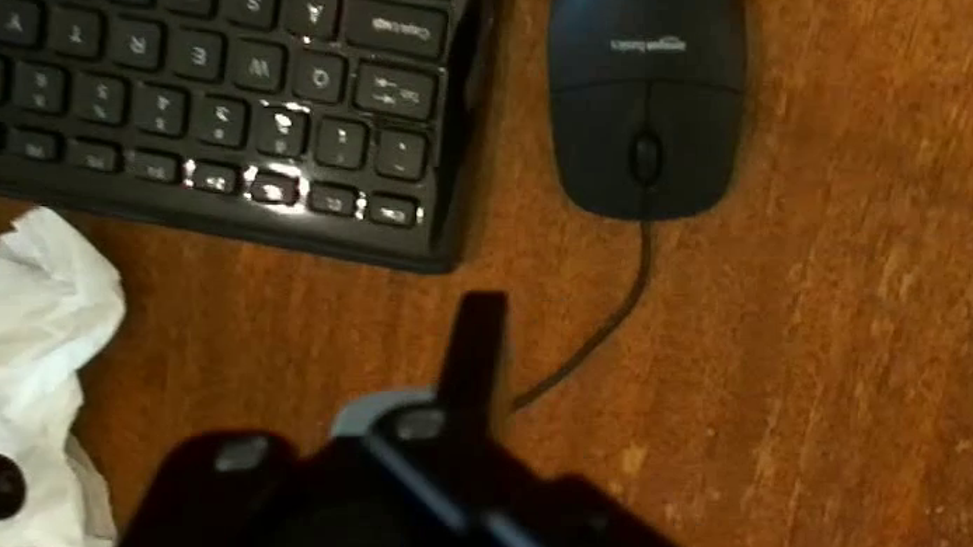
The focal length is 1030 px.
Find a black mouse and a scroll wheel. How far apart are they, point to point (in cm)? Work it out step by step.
Black mouse: pixel (645, 14), depth ≈ 29.9 cm
Scroll wheel: pixel (645, 150), depth ≈ 31.3 cm
Offset in the image plane ≈ 3.9 cm
Depth offset = 31.3 − 29.9 = 1.4 cm
Total distance = √(offset in the image plane² + depth offset²) = √(3.9² + 1.4²) = 4.1 cm
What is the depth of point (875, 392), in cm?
35.8
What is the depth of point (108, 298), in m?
0.343
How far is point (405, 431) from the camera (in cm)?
11.5
